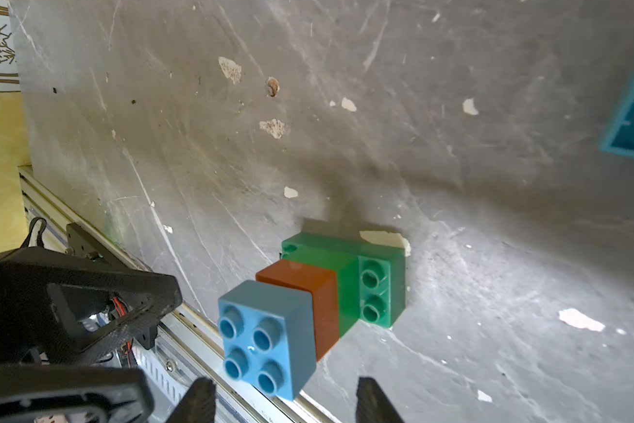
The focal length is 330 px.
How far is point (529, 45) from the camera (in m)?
0.117
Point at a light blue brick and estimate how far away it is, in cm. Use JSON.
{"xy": [265, 313], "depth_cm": 11.6}
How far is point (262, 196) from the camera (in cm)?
21.2
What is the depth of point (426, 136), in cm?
14.5
